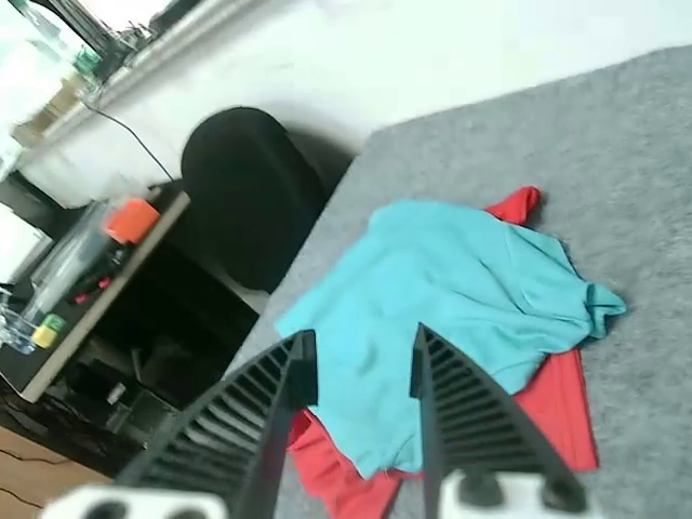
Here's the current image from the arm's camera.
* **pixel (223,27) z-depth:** 747 mm
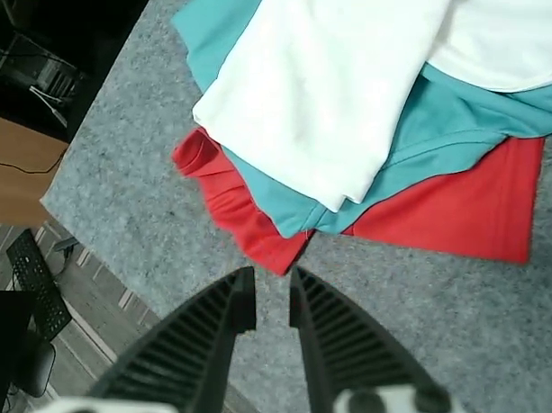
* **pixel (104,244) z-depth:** 382 mm
